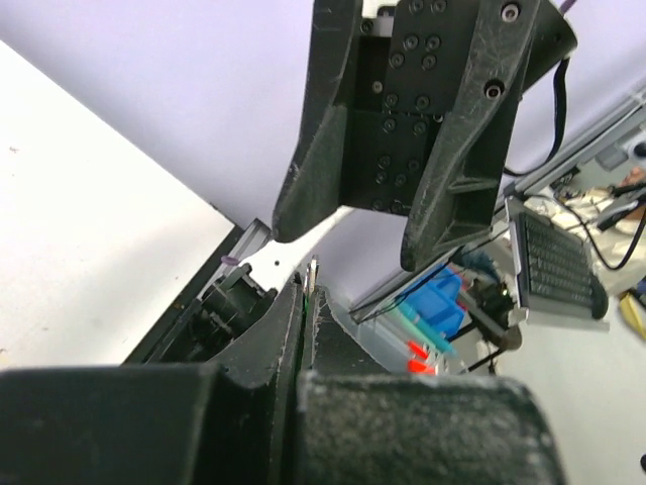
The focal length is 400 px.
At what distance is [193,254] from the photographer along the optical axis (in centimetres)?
67.4

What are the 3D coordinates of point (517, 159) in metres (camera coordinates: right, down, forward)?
(0.316, -0.141, 0.635)

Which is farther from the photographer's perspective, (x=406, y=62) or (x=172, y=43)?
(x=172, y=43)

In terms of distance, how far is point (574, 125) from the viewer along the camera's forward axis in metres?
0.590

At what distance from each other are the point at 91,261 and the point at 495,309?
1265 mm

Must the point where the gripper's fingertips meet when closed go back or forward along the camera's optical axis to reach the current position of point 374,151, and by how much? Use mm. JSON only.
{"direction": "forward", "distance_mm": 41}

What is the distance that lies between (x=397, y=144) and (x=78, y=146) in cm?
65.3

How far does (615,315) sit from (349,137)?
9.110ft

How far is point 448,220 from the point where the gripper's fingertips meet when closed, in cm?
7.0

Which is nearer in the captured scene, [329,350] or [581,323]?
[329,350]

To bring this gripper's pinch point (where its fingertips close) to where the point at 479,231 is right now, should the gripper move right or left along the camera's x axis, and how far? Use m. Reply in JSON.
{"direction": "right", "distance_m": 0.074}

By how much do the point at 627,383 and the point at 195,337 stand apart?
2384 millimetres

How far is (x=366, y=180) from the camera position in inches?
7.73

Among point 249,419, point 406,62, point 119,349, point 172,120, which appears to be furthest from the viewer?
point 172,120

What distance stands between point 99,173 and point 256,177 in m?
0.269

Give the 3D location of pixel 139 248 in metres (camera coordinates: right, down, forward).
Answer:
(-0.281, 0.002, 0.614)

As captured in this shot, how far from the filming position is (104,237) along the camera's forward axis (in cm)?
58.3

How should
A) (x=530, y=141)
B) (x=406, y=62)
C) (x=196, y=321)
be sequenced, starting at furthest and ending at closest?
(x=530, y=141) > (x=196, y=321) > (x=406, y=62)

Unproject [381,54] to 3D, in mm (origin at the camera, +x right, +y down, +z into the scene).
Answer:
(27, -86, 177)

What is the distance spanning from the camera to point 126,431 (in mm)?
31

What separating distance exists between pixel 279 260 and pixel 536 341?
106.47 inches

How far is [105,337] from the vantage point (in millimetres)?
499

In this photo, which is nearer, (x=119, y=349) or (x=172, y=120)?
(x=119, y=349)

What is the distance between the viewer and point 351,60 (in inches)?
6.88

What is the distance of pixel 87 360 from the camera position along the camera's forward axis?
1.543ft

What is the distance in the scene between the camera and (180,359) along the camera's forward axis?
53.2cm

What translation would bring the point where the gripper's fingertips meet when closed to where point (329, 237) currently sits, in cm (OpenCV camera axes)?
(2.2, -3.5, 64.1)
